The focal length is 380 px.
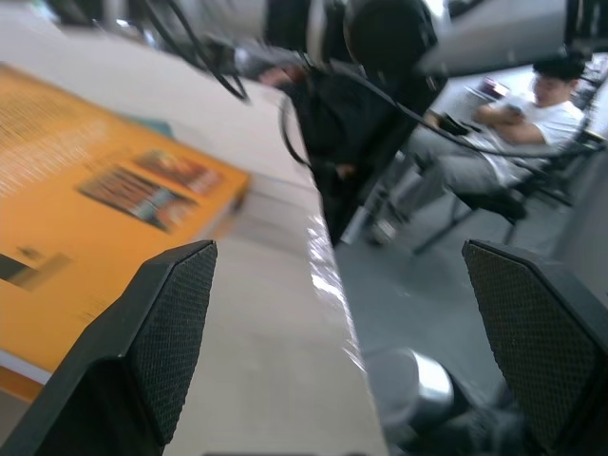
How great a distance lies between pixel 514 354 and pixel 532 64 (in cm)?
29.1

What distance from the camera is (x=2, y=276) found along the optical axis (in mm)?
123

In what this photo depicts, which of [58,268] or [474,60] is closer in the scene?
[58,268]

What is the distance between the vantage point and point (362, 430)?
0.604 feet

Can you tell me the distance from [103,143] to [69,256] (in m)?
0.09

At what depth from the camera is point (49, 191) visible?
0.16 m

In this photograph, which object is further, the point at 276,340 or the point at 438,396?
the point at 438,396

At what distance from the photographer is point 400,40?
0.899ft

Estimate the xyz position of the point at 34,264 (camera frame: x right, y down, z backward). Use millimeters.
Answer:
(-95, 12, -131)

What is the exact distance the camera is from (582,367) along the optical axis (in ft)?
0.20

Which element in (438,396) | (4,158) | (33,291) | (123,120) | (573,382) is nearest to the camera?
(573,382)

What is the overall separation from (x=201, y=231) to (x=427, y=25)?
0.748ft

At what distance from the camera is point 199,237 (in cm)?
17.7

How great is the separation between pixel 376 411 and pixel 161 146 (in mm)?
195

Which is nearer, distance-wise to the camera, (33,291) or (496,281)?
(496,281)

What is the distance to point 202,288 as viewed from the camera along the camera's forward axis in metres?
0.09

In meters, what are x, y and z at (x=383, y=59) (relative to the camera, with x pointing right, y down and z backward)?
(0.059, -0.129, -0.281)

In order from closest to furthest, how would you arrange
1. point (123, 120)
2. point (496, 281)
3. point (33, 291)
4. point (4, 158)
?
point (496, 281)
point (33, 291)
point (4, 158)
point (123, 120)

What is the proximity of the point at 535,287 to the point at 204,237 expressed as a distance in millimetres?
142

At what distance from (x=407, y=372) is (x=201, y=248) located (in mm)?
348

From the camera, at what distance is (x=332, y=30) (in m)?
0.32

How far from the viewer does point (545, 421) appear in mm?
69

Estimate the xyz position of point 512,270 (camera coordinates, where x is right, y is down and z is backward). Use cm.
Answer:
(4.5, 0.9, -8.1)
